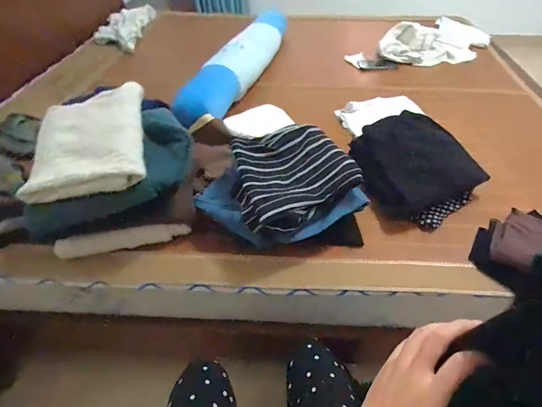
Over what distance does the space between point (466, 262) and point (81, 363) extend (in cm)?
95.8

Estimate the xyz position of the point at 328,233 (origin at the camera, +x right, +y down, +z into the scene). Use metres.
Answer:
(0.130, 0.066, 0.728)

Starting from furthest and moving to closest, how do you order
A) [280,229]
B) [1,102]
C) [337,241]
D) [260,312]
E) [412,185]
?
[1,102]
[260,312]
[412,185]
[337,241]
[280,229]

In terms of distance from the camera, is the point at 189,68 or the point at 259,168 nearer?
the point at 259,168

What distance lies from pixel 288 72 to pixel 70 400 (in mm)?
1270

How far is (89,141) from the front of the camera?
2.225 feet

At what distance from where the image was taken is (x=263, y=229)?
26.27 inches

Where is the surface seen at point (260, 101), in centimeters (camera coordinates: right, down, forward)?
(-3.4, -37.4, 121.5)

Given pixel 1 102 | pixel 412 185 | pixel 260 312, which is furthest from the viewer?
pixel 1 102

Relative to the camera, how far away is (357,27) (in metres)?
1.68

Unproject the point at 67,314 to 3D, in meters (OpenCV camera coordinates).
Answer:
(-0.481, 0.265, 0.841)

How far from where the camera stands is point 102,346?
0.90 metres

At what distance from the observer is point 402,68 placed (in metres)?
1.45

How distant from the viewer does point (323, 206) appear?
2.261 ft

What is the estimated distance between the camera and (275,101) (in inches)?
48.21

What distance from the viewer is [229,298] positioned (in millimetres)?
979

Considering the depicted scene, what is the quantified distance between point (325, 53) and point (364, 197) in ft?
3.65

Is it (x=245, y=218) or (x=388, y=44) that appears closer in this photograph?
(x=245, y=218)

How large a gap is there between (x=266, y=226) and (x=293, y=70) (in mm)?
941

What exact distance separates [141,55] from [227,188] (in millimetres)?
1135

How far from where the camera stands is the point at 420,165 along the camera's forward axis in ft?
2.74

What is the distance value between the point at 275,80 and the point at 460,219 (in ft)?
2.81

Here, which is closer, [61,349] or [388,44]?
[61,349]
